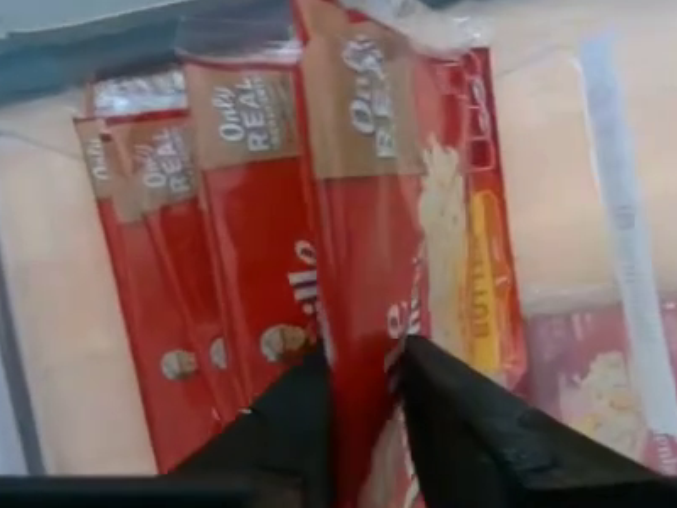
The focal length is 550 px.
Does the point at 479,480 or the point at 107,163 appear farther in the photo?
the point at 107,163

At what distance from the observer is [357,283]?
0.092 meters

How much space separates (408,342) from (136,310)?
11.8cm

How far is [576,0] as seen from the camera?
0.272m

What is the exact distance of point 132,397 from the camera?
9.22 inches

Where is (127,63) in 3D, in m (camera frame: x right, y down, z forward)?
(-0.090, -0.081, 0.232)

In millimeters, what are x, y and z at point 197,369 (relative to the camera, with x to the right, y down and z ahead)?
(-48, 39, 183)

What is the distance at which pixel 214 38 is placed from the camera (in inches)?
9.15

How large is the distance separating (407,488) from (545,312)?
0.191m

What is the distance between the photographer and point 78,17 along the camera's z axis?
23.3 cm

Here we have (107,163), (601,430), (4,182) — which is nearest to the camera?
(107,163)

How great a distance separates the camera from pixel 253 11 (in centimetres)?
23.5

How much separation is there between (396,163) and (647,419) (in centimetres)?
22.7

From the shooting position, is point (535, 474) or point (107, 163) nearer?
point (535, 474)

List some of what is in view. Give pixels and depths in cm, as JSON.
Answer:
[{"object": "popcorn bag", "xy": [410, 231], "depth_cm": 10.4}]

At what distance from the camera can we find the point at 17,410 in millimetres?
227

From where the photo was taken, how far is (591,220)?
0.892ft

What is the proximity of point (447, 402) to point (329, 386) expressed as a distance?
0.058 feet
